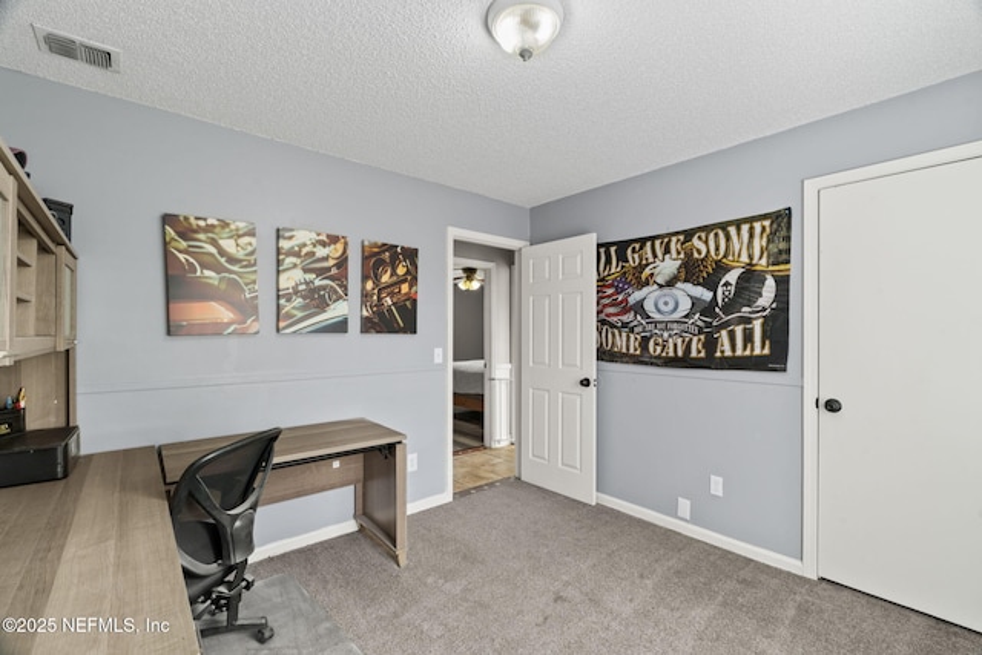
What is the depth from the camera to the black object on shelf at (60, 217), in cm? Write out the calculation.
Edge pixels: (43, 197), (71, 241)
Physical span parallel to the image plane ~ 21.6 cm
Span in pixels = sqrt((71 - 43)**2 + (241 - 197)**2) = 52 px
Focal length ~ 440 px
Depth = focal length * physical span / span in pixels = 440 * 21.6 / 52 = 182.8 cm
